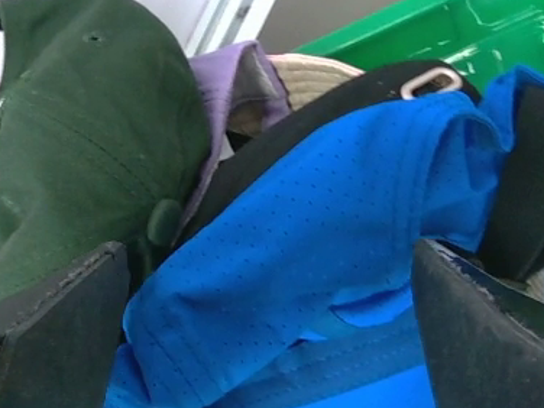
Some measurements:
Estimate the camera's range to the green tray seen at (x=540, y=6). In inches, please. A rough figure will do. Number only.
10

How far do I shift left or right to line up with the green tray seen at (x=540, y=6) in inches? A rough figure will do.
right: 5

